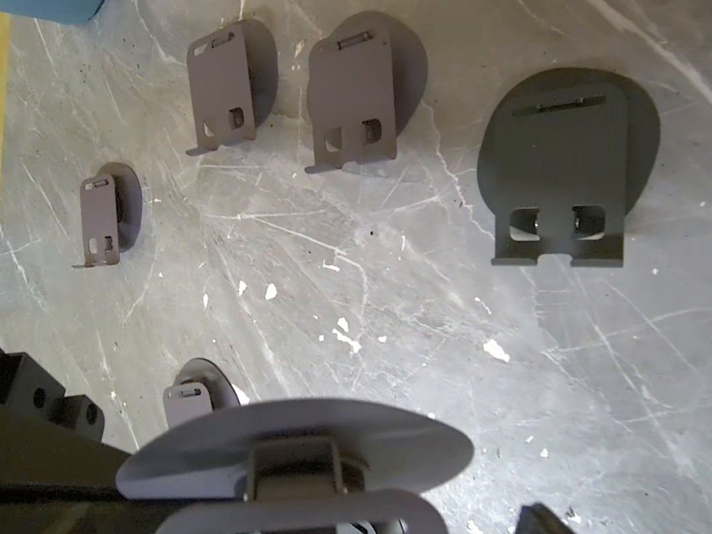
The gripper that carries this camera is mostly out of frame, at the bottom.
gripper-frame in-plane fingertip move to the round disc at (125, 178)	Left: 0.171 metres, down: 0.033 metres.
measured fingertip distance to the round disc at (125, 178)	0.408 metres.
